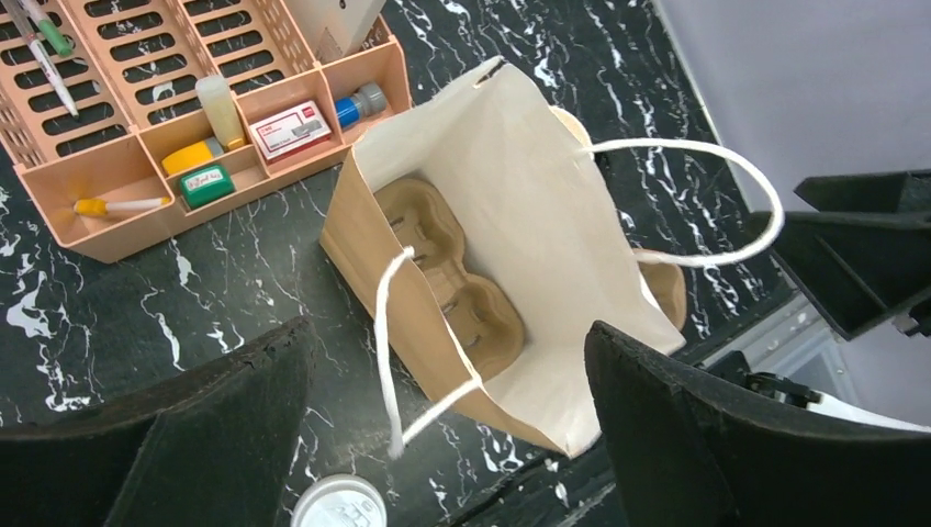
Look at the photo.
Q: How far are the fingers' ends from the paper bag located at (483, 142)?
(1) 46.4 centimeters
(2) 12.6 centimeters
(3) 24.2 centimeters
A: 3
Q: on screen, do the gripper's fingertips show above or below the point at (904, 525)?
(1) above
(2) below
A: 1
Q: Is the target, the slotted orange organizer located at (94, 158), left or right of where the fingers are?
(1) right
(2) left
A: 2
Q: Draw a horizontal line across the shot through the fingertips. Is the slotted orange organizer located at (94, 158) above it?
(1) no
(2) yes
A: 2
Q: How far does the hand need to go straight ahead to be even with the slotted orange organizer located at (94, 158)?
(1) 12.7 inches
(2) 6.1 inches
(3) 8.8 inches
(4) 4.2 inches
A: 3
